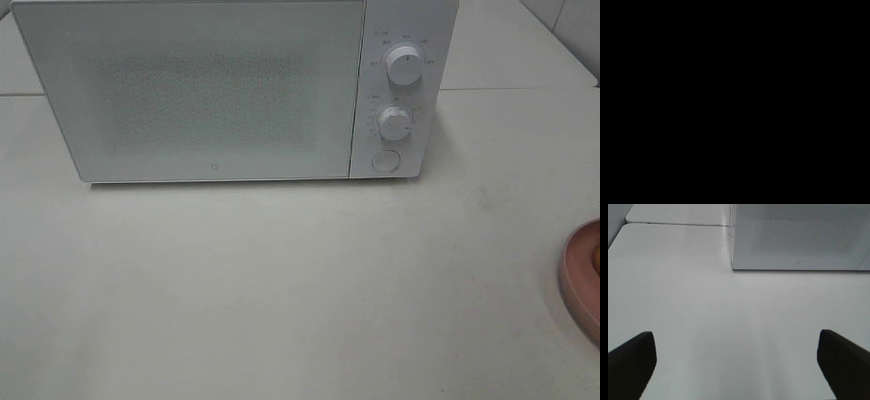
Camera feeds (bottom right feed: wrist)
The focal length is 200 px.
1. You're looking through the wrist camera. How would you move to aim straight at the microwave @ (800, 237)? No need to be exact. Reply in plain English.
To line the gripper up with the microwave @ (800, 237), it should move 146 millimetres right and 28 millimetres up.
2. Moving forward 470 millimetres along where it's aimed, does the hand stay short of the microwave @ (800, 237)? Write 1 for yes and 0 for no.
0
